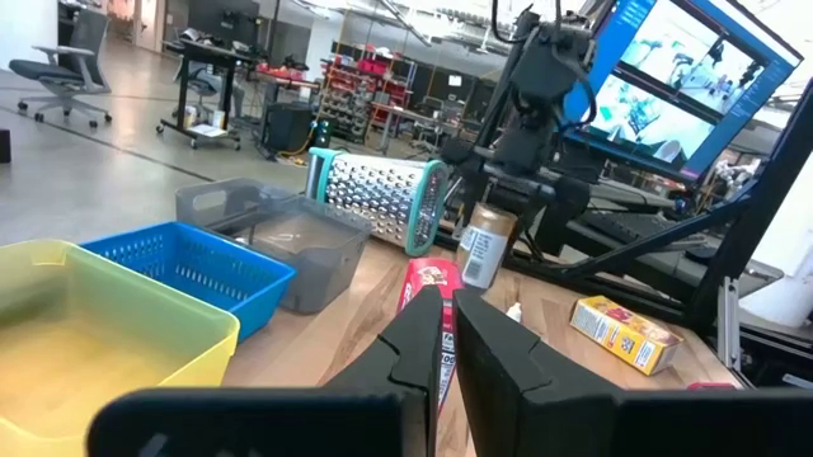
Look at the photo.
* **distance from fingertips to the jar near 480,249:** 414mm
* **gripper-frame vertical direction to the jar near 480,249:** down
